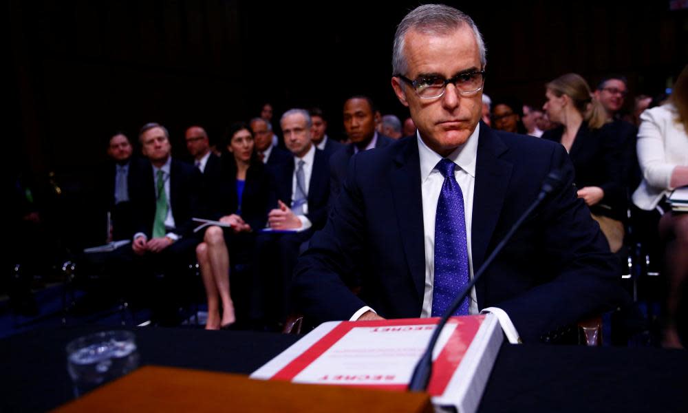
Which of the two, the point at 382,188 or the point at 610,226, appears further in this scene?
the point at 610,226

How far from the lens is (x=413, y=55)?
1.40 m

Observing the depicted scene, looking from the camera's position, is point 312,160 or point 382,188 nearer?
point 382,188

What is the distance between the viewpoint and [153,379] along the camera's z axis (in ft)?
2.11

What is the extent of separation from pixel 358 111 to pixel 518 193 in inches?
104

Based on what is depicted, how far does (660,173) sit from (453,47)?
182cm

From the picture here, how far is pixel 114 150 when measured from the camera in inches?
212

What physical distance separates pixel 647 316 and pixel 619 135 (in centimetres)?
111

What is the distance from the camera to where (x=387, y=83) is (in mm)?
10336

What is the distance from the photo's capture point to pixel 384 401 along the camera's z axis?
53 centimetres

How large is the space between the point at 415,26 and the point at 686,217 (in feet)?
5.88

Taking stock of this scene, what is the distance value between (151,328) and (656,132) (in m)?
2.65

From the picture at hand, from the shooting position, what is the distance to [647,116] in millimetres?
2762

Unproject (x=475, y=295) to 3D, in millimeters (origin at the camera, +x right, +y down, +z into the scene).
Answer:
(350, 238, 1419)

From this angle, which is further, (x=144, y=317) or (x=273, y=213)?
(x=144, y=317)

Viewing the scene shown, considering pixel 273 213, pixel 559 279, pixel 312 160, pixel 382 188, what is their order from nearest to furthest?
1. pixel 559 279
2. pixel 382 188
3. pixel 273 213
4. pixel 312 160

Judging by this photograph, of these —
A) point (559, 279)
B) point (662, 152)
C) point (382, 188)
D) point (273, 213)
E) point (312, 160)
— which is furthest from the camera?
point (312, 160)

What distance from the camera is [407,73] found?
1432mm

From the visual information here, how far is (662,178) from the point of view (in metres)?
2.62

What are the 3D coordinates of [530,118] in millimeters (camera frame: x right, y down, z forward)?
(2436, -1157, 6957)

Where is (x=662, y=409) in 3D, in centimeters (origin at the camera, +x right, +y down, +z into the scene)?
(38, 25, 64)

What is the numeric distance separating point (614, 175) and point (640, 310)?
35.1 inches

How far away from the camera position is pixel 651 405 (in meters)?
0.66
